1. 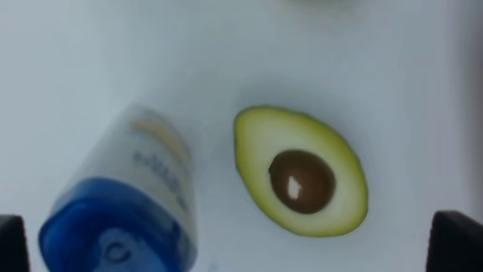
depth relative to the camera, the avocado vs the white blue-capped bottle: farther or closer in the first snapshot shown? farther
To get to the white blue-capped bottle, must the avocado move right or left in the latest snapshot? left
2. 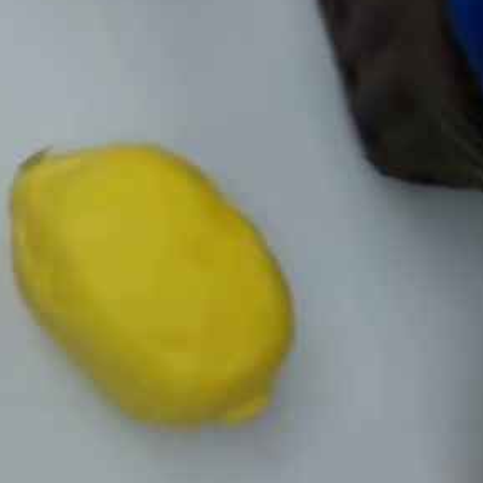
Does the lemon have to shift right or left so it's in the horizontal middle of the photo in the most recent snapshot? right
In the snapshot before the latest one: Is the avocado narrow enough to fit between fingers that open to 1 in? No.
